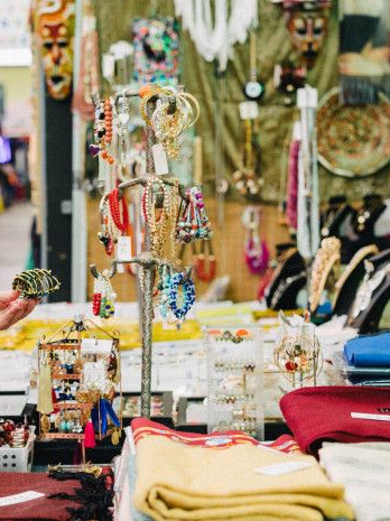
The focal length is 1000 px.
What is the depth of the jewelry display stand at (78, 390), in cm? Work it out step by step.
Endpoints: (77, 318), (82, 462)
Actual size: about 32.8 cm
Apparent size = sqrt((82 - 77)^2 + (462 - 318)^2) = 144 px
Distance = focal length * actual size / apparent size = 1000 * 32.8 / 144 = 227.8 cm
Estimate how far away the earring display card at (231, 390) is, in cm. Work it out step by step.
Endpoints: (237, 327), (237, 431)
Actual size: about 24.1 cm
Apparent size = 431 - 327 = 104 px
Distance = focal length * actual size / apparent size = 1000 * 24.1 / 104 = 231.7 cm
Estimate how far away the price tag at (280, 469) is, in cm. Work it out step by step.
Endpoints: (258, 473), (310, 463)
Actual size: about 7.8 cm
Apparent size = sqrt((310 - 258)^2 + (473 - 463)^2) = 53 px
Distance = focal length * actual size / apparent size = 1000 * 7.8 / 53 = 147.2 cm
